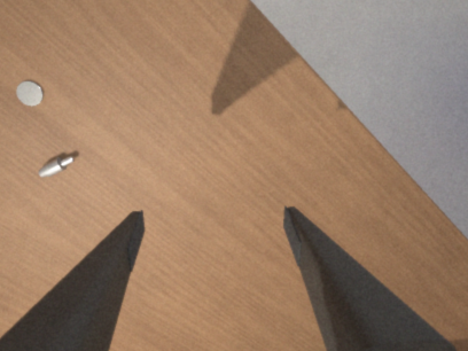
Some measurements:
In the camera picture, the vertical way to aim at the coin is up.
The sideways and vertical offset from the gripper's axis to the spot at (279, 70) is 5 centimeters to the right and 7 centimeters up.
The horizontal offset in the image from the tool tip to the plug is 13 centimeters to the left.
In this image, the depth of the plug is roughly 26 centimeters.
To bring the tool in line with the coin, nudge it left.
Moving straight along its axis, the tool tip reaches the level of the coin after 9 centimeters.
